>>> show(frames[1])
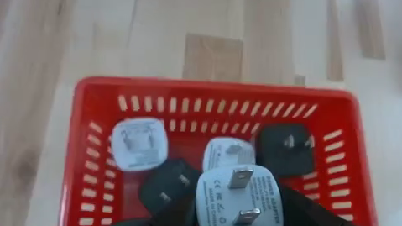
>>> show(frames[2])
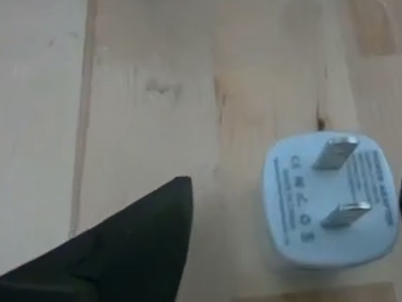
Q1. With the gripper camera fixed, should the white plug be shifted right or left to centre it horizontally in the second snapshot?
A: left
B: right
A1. A

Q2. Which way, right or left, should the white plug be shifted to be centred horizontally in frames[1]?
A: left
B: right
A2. B

